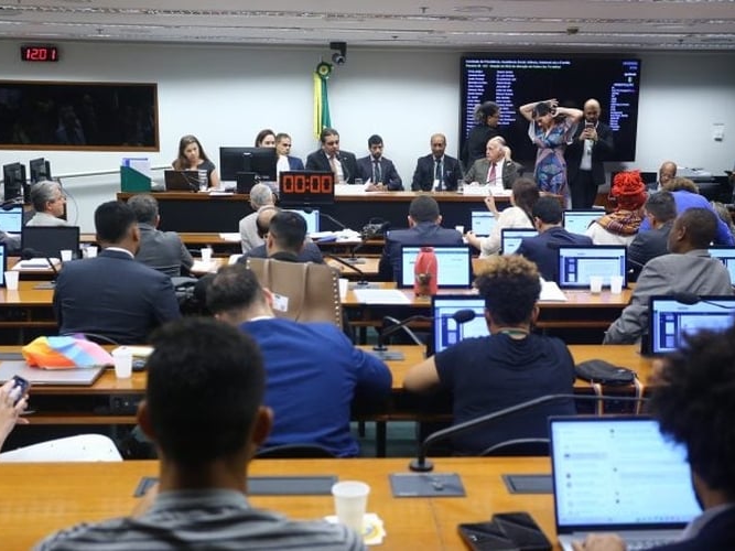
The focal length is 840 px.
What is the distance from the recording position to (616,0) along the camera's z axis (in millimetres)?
7462

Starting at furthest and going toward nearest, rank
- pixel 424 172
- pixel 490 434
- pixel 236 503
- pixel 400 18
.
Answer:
pixel 424 172, pixel 400 18, pixel 490 434, pixel 236 503

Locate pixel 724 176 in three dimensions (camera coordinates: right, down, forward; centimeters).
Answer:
(503, -139, 1170)

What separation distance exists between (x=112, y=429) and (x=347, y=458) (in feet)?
5.16

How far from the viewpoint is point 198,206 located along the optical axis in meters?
8.32

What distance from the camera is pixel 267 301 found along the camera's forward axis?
294 cm

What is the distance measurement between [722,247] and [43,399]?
396cm

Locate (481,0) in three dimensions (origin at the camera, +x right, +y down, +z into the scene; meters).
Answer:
(1.05, -2.53, 7.68)

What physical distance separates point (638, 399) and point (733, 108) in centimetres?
1116

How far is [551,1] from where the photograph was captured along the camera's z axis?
24.7 ft

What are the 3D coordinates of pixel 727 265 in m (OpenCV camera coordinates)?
(2.22, -0.06, 5.11)

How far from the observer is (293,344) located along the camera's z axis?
8.74ft

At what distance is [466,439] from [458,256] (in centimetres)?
259

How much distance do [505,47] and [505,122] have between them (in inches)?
39.2

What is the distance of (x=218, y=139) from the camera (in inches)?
456

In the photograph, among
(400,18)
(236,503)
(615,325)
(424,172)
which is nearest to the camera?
(236,503)

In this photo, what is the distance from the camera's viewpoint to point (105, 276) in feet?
12.9

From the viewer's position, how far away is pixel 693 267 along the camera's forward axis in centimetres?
413

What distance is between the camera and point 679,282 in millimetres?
4100

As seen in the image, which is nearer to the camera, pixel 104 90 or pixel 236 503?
pixel 236 503

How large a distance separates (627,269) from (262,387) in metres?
4.46

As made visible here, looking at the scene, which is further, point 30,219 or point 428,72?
point 428,72

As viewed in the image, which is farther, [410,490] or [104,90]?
[104,90]
